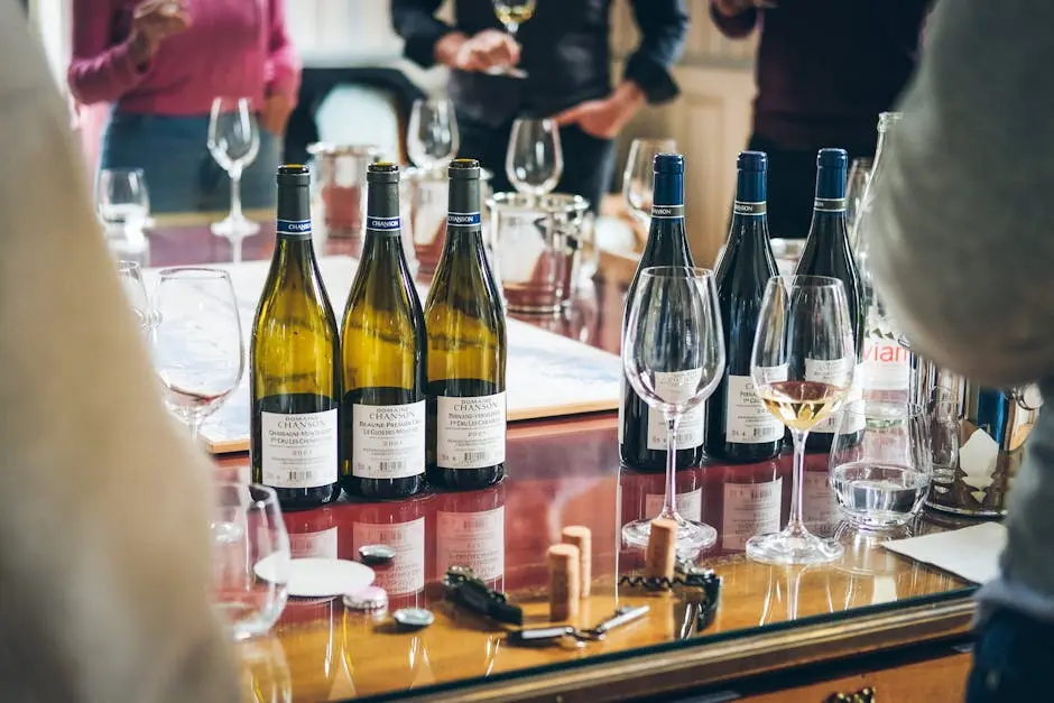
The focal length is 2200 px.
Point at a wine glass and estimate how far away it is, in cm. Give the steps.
Position in the image: (801, 390)
Edge pixels: (792, 563), (807, 276)
Apparent size = √((807 - 792)² + (563 - 276)²) = 287 px
Real size ≈ 23.2 cm
Depth = focal length × real size / apparent size = 2200 × 23.2 / 287 = 177.8 cm
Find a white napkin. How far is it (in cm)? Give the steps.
Position in the image: (958, 551)
Edge pixels: (883, 545), (1001, 551)
Apparent size = √((1001 - 883)² + (551 - 545)²) = 118 px
Real size ≈ 9.6 cm
Depth = focal length × real size / apparent size = 2200 × 9.6 / 118 = 179.0 cm
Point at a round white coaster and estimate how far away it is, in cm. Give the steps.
Position in the image: (319, 576)
Edge pixels: (256, 572), (372, 580)
Apparent size = √((372 - 256)² + (580 - 572)²) = 116 px
Real size ≈ 8.8 cm
Depth = focal length × real size / apparent size = 2200 × 8.8 / 116 = 166.9 cm
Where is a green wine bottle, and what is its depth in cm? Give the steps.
Position in the image: (296, 363)
Edge pixels: (293, 165), (296, 508)
Apparent size = √((296 - 293)² + (508 - 165)²) = 343 px
Real size ≈ 28.5 cm
Depth = focal length × real size / apparent size = 2200 × 28.5 / 343 = 182.8 cm
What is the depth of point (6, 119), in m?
1.139
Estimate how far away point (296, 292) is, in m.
1.886
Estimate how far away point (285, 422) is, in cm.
176.4
